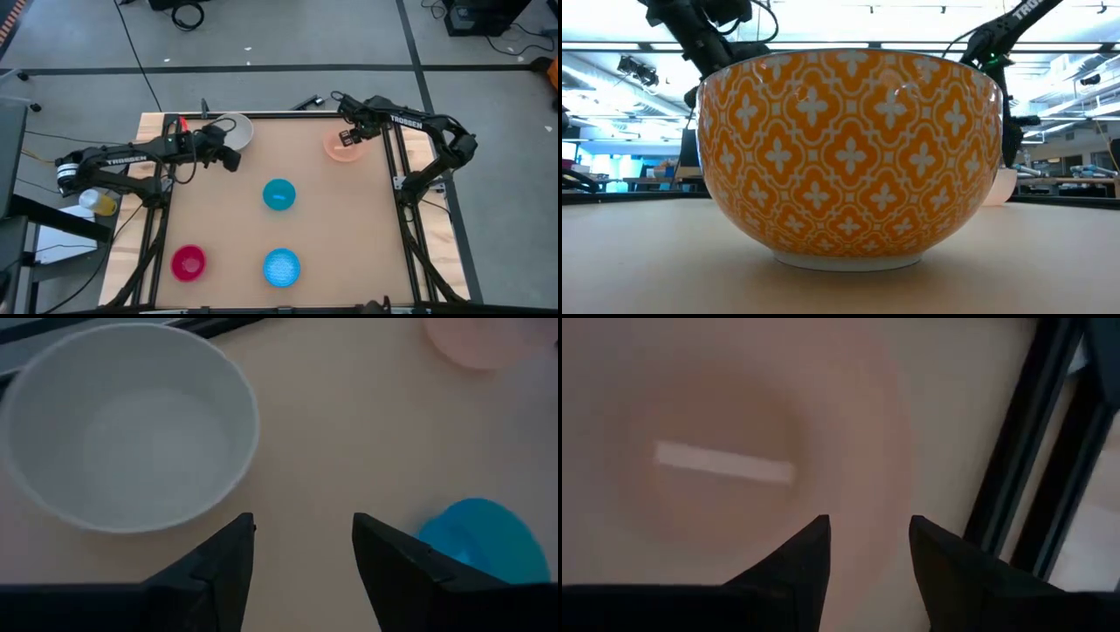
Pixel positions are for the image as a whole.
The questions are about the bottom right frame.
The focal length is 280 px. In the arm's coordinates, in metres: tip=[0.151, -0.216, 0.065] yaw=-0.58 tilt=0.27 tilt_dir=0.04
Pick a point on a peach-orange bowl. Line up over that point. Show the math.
Peach-orange bowl: at (736, 457)
Going straight down, the gripper lands at: (833, 483)
Offset right in the image ≈ -0.057 m
Offset up in the image ≈ 0.019 m
Image right, in the arm's axes = (cos(yaw), sin(yaw)) = (cos(-0.58), sin(-0.58)) = (0.836, -0.548)
Image up, in the arm's axes = (-sin(yaw), cos(yaw)) = (0.548, 0.836)
Move = offset right × image right + offset up × image up = -0.057 × (0.836, -0.548) + 0.019 × (0.548, 0.836) = (-0.037, 0.047) m
Target = tip + move = (0.151, -0.216) + (-0.037, 0.047) = (0.114, -0.169) m
Length of the move = √((-0.037)² + 0.047²) = 0.060 m
Lined up before moving (within 0.02 m)? 0.060 ≥ 0.02, so no
